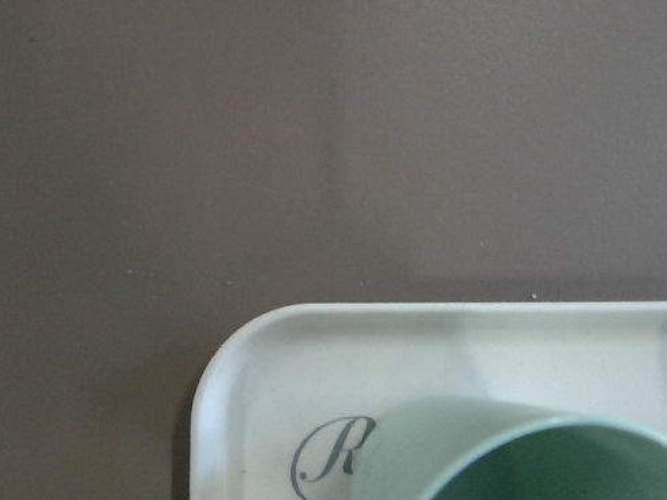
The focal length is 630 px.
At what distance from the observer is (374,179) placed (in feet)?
0.67

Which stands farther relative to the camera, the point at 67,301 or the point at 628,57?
the point at 628,57

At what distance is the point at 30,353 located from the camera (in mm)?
188

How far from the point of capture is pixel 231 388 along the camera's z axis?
0.19 m

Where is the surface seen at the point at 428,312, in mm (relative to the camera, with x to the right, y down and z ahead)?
(29, 19, 199)

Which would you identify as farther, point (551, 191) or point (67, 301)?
point (551, 191)

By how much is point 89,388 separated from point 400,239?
0.11 m

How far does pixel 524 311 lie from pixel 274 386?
0.08 metres

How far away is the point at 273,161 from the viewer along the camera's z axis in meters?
0.20

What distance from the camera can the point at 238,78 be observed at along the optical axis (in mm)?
200

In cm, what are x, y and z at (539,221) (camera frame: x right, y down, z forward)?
(6.7, -0.9, 21.1)

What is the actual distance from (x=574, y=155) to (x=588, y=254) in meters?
0.03

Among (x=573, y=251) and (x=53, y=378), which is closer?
(x=53, y=378)

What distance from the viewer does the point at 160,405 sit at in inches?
7.58

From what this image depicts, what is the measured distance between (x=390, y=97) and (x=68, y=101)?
102 mm

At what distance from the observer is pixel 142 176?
195mm

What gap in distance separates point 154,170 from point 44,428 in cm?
8.5

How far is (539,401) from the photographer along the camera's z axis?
207 mm

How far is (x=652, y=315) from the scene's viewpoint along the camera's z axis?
0.694 feet

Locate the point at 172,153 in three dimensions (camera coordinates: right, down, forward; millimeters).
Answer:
(-50, -30, 196)
